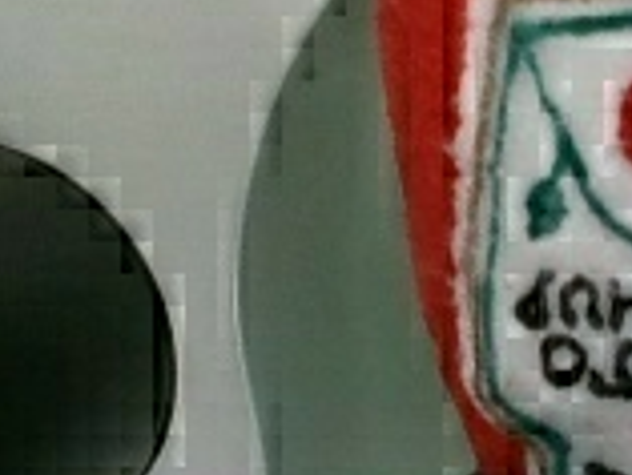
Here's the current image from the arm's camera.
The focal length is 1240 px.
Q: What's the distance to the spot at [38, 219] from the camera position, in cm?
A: 25.3 cm
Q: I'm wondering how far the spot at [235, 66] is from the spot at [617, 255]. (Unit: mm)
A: 142 mm
